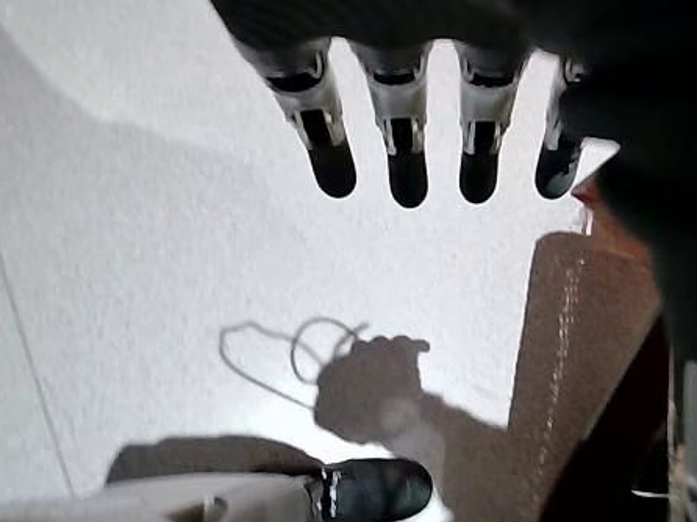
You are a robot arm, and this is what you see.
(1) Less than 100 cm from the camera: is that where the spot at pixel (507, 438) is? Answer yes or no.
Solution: Yes
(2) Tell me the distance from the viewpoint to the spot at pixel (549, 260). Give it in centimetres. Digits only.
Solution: 58.3
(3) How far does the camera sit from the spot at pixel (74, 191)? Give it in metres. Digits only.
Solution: 0.615
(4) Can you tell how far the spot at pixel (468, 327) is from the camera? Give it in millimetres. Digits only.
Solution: 556
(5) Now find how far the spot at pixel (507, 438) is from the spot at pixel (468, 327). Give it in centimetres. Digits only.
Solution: 13.4
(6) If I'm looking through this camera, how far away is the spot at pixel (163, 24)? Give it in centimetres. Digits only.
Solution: 69.6
